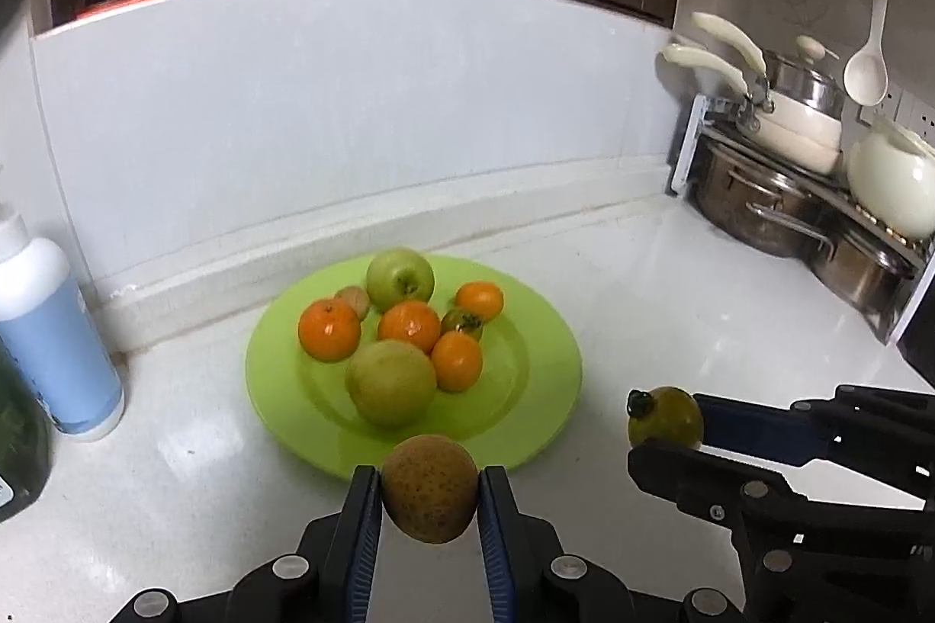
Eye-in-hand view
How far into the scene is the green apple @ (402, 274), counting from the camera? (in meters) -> 0.328
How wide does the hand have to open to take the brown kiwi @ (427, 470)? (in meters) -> 0.023
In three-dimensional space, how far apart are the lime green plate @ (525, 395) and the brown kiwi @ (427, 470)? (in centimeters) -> 19.2
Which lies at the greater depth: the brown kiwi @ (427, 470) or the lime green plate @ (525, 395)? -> lime green plate
